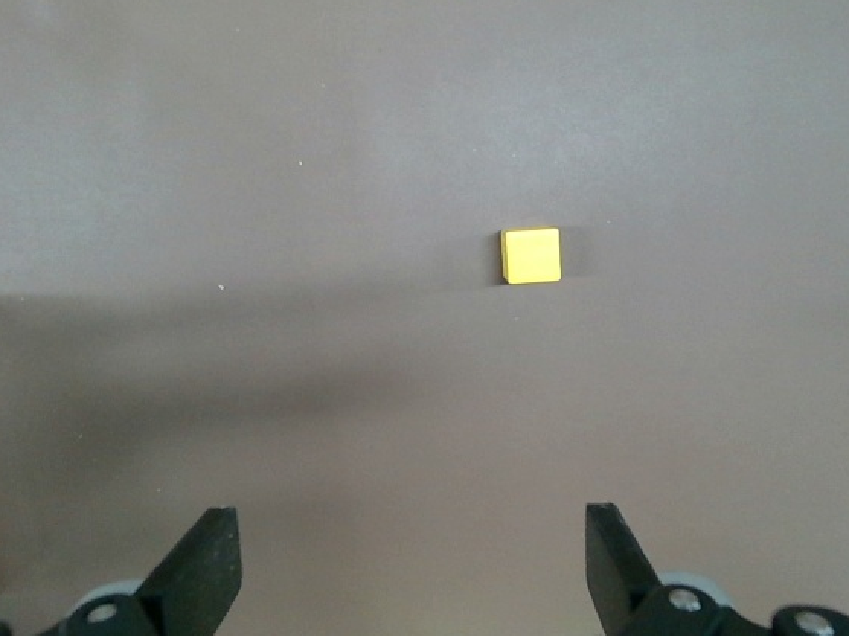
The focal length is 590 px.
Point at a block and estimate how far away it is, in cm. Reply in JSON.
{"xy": [532, 255], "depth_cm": 55.7}
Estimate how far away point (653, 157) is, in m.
0.585
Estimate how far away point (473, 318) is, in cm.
61.4
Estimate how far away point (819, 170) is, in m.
0.586
